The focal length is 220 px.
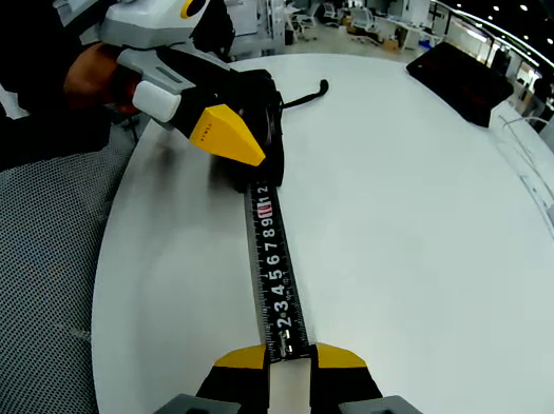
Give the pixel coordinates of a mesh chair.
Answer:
(24, 283)

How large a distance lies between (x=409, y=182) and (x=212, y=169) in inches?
7.44

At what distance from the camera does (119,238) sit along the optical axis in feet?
0.58

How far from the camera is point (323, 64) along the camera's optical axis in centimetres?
38.7

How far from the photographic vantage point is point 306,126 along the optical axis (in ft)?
0.79

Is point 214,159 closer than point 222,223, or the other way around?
point 222,223

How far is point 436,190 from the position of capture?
17.4cm

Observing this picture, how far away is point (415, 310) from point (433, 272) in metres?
0.03

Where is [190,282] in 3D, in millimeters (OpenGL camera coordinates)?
(-63, -53, -147)

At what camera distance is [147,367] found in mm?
109

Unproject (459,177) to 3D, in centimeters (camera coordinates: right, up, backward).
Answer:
(19.4, 3.9, -18.1)

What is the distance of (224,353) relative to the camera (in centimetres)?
11.6

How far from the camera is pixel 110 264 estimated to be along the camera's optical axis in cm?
16.0

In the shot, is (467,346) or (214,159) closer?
(467,346)

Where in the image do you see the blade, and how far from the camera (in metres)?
(274, 283), 0.119 metres

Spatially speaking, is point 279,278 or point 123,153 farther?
point 123,153

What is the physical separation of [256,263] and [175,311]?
72 millimetres

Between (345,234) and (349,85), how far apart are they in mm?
274

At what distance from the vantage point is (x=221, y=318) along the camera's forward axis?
13.0 centimetres
